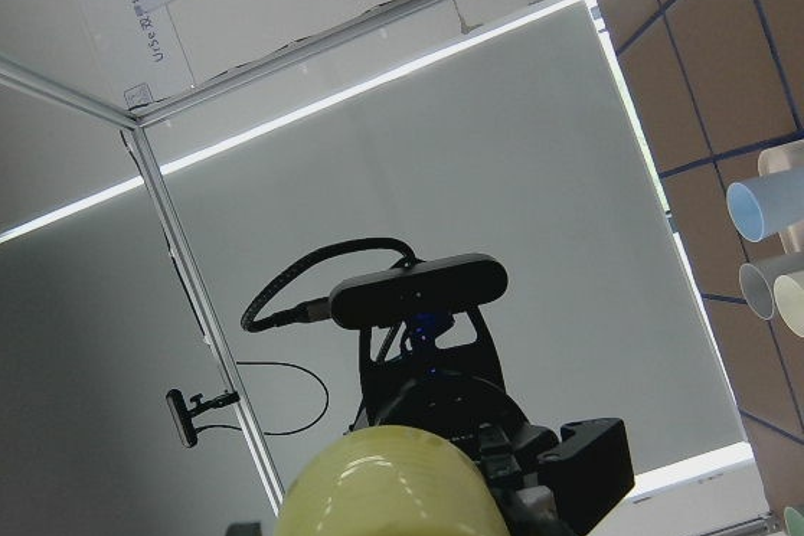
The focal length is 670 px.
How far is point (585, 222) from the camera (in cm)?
243.5
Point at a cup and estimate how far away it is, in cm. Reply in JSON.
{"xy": [767, 203], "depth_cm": 77.4}
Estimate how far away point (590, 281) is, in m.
2.45
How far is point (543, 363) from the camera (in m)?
2.50
